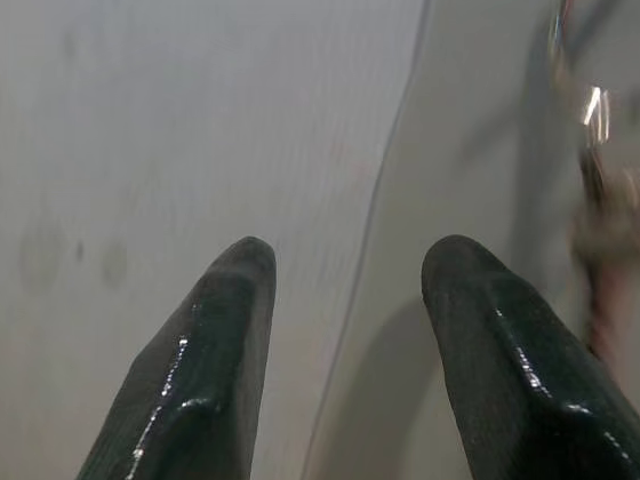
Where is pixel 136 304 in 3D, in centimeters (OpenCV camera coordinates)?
(-9.7, 3.4, 24.4)

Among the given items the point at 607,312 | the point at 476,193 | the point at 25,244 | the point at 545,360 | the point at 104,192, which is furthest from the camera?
the point at 25,244

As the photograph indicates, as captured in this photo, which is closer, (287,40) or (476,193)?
(476,193)

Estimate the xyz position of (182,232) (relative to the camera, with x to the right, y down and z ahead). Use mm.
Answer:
(-64, -4, 216)

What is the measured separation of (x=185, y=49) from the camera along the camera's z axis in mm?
211

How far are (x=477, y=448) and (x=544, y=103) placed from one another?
8.1cm

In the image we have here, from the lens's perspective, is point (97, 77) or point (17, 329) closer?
point (97, 77)

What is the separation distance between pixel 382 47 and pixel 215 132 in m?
0.09

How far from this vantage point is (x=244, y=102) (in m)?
0.19

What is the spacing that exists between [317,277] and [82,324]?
0.637 ft

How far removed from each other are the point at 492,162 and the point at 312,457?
0.12 m

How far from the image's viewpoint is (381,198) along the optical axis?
0.15 meters

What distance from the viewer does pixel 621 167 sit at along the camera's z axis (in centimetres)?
10.2

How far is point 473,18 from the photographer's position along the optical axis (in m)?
0.12

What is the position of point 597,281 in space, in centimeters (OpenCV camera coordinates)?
(6.1, 0.9, 10.4)

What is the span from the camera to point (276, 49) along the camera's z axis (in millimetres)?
174

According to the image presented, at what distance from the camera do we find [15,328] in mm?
364

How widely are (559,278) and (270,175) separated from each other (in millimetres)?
107

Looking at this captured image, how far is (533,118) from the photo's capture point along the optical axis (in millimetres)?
115

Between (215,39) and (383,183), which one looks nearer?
(383,183)

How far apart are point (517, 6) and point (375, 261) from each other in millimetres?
80

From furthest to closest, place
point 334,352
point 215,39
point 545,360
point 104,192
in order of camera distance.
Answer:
1. point 104,192
2. point 215,39
3. point 334,352
4. point 545,360

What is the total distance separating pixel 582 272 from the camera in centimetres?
10.6
